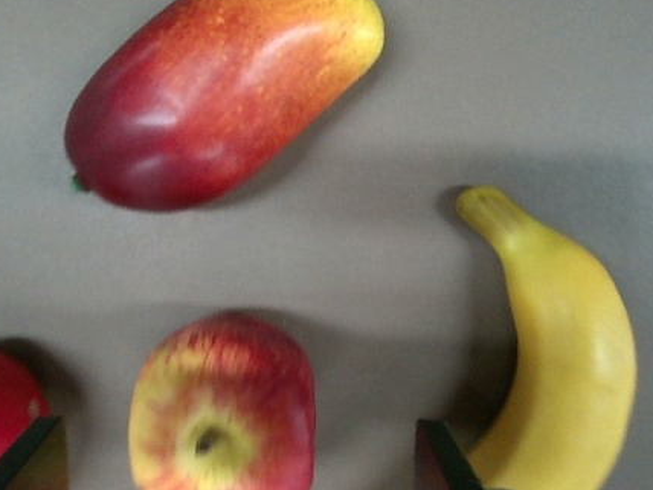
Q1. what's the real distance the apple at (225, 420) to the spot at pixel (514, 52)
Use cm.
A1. Around 17.9 cm, point to point.

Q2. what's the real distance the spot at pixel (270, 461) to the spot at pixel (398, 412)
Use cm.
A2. Around 8.0 cm, point to point.

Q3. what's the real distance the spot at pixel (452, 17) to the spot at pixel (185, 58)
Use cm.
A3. Around 11.4 cm, point to point.

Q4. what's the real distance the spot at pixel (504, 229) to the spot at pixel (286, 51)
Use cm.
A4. Around 10.6 cm, point to point.

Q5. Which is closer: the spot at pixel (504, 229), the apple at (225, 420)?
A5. The apple at (225, 420) is nearer.

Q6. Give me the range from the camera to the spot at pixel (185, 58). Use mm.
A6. The depth is 185 mm.

